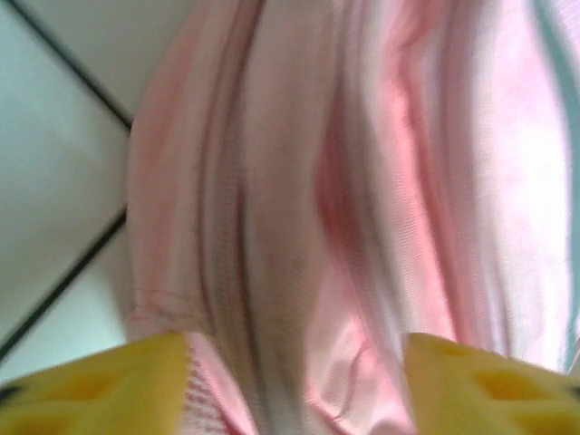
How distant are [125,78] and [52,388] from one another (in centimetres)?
9.1

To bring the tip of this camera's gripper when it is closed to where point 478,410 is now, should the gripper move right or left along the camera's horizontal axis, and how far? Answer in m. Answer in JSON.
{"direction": "right", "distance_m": 0.030}

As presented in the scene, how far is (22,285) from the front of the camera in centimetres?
9.9

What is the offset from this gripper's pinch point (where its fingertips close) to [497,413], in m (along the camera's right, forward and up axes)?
(0.032, -0.036, 0.003)

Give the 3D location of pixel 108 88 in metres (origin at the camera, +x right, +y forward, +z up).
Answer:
(-0.056, 0.111, 0.041)

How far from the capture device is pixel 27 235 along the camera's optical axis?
0.10 metres

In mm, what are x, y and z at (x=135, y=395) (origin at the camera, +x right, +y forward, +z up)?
(-28, 64, -32)

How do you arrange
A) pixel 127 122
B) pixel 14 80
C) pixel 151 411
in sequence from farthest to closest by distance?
1. pixel 127 122
2. pixel 14 80
3. pixel 151 411

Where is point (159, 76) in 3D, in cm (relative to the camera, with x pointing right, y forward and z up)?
(-4.3, 12.0, 4.8)

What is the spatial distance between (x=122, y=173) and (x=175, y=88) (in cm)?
3.3

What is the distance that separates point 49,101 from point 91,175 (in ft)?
0.07

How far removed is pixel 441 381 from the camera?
0.232ft

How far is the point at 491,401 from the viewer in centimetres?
6.1

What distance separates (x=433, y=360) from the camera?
0.08m

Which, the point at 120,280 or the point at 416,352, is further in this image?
the point at 120,280

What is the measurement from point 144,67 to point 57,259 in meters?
0.07

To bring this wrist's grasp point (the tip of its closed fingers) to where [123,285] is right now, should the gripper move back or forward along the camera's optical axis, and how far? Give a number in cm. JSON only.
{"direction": "forward", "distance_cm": 2.6}

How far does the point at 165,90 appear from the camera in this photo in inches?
4.66

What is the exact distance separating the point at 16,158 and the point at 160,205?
0.04 m

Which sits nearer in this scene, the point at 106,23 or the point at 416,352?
the point at 416,352

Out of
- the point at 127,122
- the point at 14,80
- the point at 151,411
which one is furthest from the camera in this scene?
the point at 127,122

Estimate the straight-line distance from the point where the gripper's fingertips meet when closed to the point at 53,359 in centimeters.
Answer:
7.3

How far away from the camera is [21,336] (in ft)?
0.33

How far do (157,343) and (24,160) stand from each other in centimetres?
6.3

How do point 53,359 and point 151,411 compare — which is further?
point 53,359

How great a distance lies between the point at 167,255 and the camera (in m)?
0.12

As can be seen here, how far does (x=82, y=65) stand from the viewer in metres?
0.10
